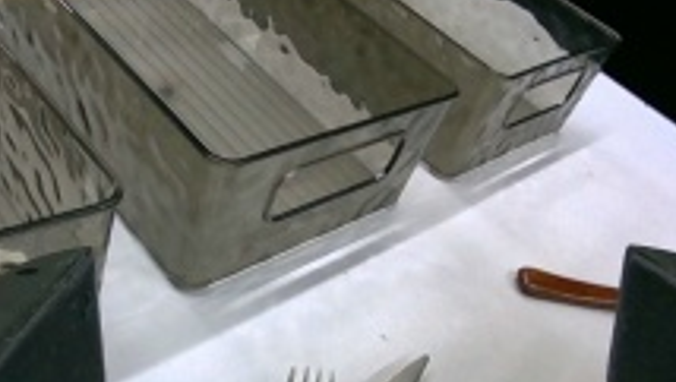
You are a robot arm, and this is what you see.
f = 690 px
What's the spatial distance between the point at (219, 71) and the point at (159, 260), in centimetres? Round it. Digits only.
17

What's the spatial distance between the point at (216, 374) and the point at (342, 137), in centimetres? Round it. Digits only.
11

What's the spatial distance between the point at (134, 197) and the point at (93, 115), in centimetres? Round it. Digits only.
4

Camera distance of the point at (134, 197), in centimetres? Round it. Digits only.
30

From where the camera stands, is the point at (197, 23) or the point at (159, 260) closer?
point at (159, 260)

Please verify whether the lens is less than 60 cm from the point at (216, 374). Answer yes or no.
Yes

depth from camera for the point at (219, 71)
Answer in centimetres. Round it. Digits only.
43

